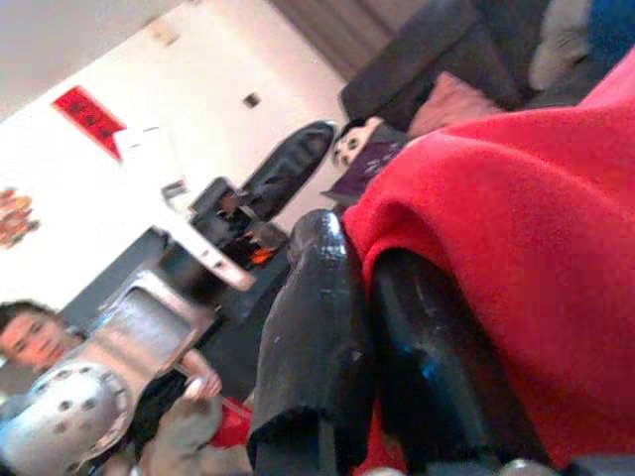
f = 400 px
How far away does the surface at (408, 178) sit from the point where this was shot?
69 mm
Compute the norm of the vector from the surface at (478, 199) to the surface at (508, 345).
22 mm
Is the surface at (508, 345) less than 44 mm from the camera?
no
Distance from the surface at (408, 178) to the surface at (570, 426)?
46 mm
